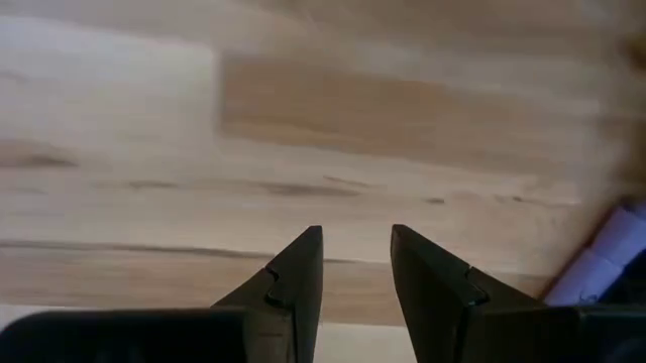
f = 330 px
[INFO] lens-to-pale purple marker at 596,270 distance: 16.3cm
[INFO] the pale purple marker at 596,270 up/down from approach axis (gripper frame): 4.3cm down
[INFO] side shift to align with the pale purple marker at 596,270: 12.3cm right
